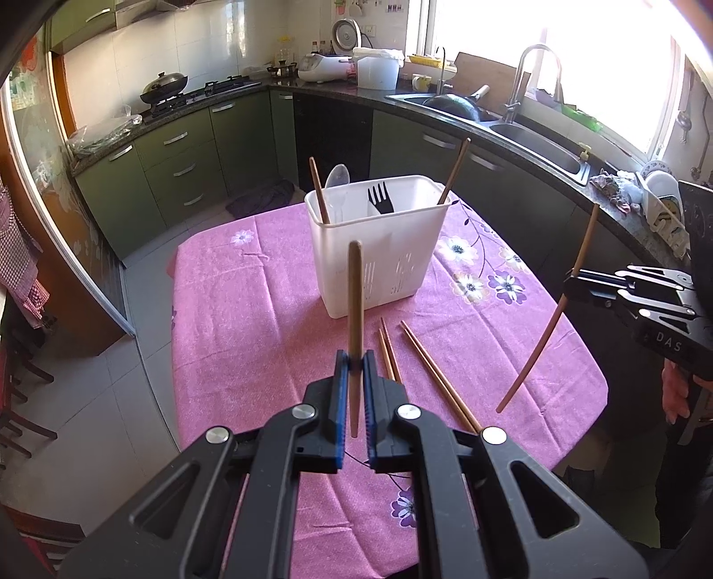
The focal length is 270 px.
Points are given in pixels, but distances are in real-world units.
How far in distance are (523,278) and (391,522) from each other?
421mm

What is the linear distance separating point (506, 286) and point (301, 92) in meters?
1.342

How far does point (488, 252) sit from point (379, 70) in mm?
1080

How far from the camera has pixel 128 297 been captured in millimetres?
1210

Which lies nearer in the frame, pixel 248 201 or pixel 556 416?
pixel 556 416

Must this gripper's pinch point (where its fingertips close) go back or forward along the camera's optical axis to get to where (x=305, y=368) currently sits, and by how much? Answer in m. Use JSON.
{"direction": "forward", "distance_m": 0.182}

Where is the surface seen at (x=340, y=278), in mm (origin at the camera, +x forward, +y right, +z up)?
(287, -14, 15)

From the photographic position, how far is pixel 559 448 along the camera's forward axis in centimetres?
23.5

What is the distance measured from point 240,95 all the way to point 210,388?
1.645 m

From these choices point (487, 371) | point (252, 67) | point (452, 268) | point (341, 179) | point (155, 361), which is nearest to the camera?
point (341, 179)

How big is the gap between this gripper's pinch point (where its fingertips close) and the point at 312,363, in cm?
19.8

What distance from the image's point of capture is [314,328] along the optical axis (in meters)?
0.346

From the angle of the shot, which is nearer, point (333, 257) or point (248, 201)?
point (333, 257)

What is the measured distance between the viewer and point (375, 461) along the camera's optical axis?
2.64 inches

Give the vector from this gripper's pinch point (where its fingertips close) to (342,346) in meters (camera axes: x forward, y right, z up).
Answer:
(0.202, -0.013, -0.032)

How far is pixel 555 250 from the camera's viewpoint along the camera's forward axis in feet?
2.180

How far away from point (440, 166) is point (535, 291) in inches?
24.68

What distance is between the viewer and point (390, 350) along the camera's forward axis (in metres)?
0.327

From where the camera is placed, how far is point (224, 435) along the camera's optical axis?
65 millimetres

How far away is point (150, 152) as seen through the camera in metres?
1.051

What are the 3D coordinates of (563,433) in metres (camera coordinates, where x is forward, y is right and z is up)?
(0.247, 0.279, -0.188)

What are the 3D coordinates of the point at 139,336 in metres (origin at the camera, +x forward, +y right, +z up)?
(1.073, -1.091, -0.224)

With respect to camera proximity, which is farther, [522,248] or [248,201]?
[248,201]

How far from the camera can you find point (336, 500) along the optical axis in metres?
0.219

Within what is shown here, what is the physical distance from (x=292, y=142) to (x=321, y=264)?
1.520 m

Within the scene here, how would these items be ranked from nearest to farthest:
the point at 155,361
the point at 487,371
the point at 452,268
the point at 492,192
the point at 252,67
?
the point at 487,371
the point at 452,268
the point at 492,192
the point at 155,361
the point at 252,67

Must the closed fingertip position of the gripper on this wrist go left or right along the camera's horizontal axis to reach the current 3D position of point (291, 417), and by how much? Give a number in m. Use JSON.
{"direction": "left", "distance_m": 0.019}
